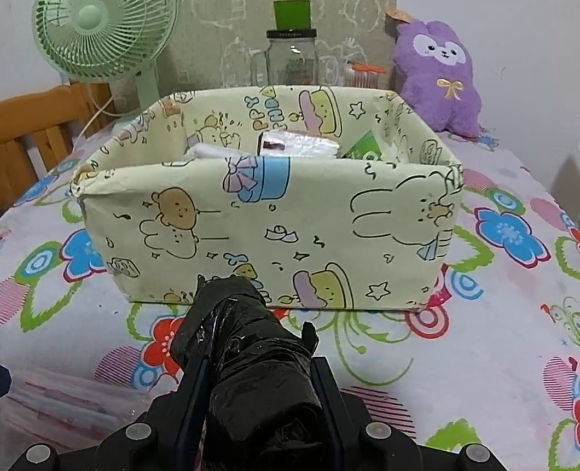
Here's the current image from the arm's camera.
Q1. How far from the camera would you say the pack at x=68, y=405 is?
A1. roughly 14.3 centimetres

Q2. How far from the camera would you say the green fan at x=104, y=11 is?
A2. roughly 30.5 centimetres

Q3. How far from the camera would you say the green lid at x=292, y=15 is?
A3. roughly 40.1 centimetres

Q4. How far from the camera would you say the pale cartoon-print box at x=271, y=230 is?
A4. roughly 15.9 centimetres

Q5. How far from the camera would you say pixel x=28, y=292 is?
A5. roughly 21.5 centimetres

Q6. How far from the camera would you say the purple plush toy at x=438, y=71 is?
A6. roughly 43.6 centimetres

